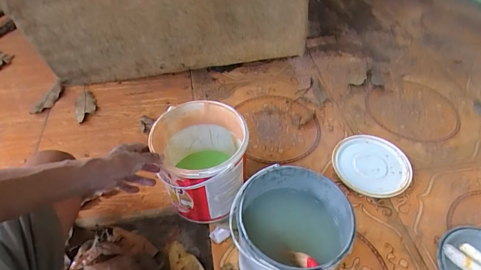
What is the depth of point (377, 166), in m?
0.784
